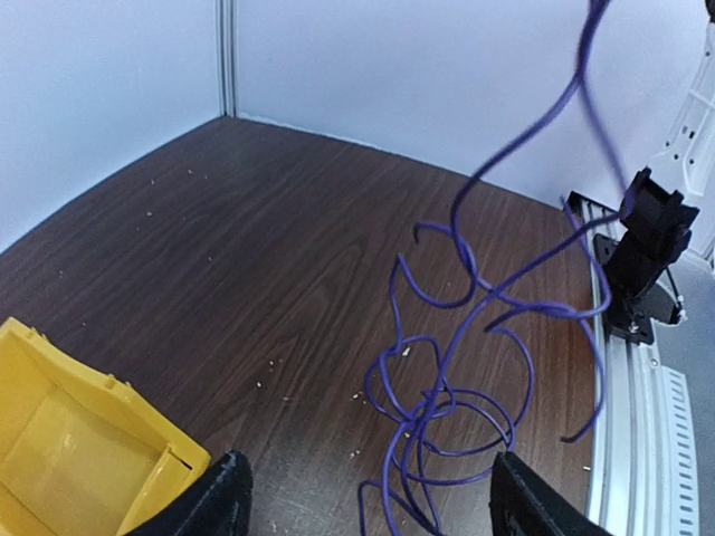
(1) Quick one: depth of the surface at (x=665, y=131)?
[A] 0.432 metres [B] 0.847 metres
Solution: A
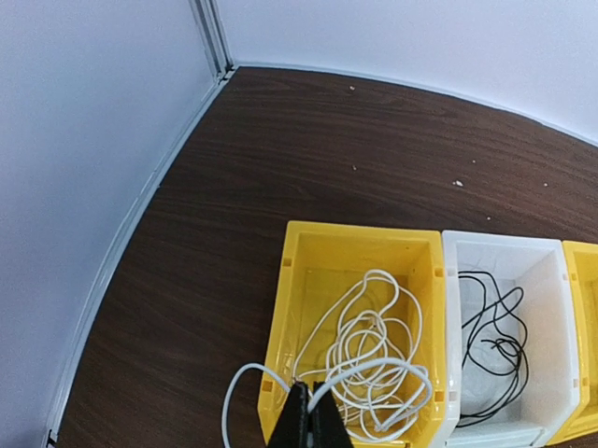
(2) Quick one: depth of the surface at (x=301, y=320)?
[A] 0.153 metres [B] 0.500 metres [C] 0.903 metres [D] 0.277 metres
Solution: D
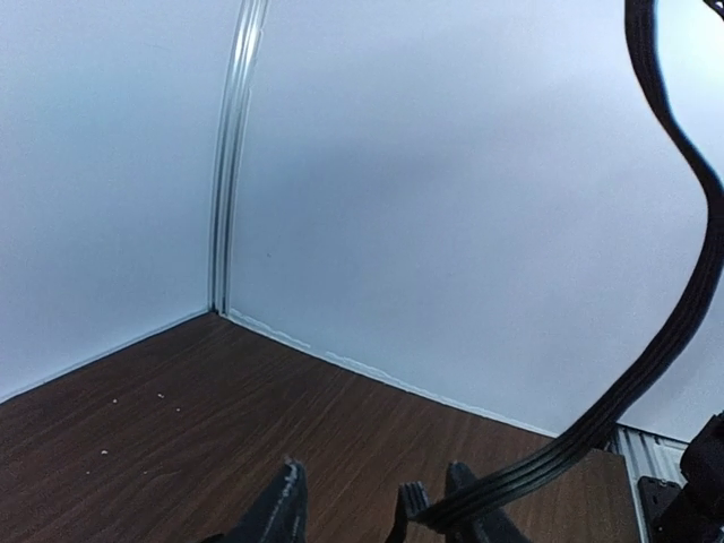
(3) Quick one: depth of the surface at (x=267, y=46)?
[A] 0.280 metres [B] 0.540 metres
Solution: B
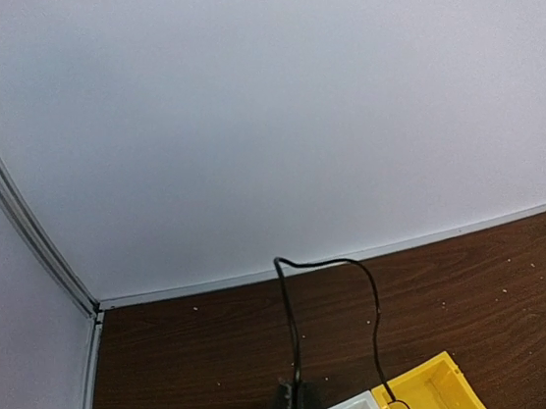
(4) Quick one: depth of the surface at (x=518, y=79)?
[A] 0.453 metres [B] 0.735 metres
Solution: A
